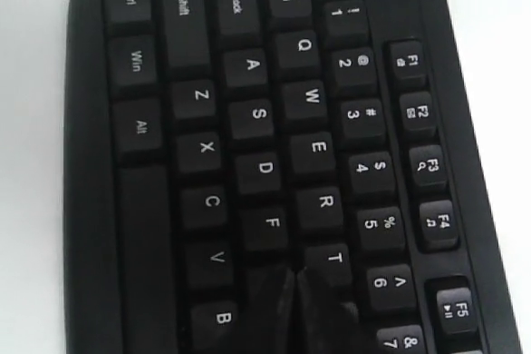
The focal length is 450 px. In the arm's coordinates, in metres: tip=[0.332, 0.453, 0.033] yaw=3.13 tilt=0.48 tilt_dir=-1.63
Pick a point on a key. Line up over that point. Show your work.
Key: at (186, 40)
Spot straight below the gripper: (291, 315)
Offset right in the picture ≈ -0.038 m
Offset up in the picture ≈ 0.092 m
Picture right, in the arm's axes = (cos(yaw), sin(yaw)) = (cos(3.13), sin(3.13)) = (-1.000, 0.012)
Picture up, in the arm's axes = (-sin(yaw), cos(yaw)) = (-0.012, -1.000)
Move = offset right × picture right + offset up × picture up = -0.038 × (-1.000, 0.012) + 0.092 × (-0.012, -1.000) = (0.037, -0.092) m
Goal = tip + move = (0.332, 0.453) + (0.037, -0.092) = (0.369, 0.361) m
Length of the move = √(0.037² + (-0.092)²) = 0.099 m
Lined up before the move (within 0.02 m)? 0.099 ≥ 0.02, so no
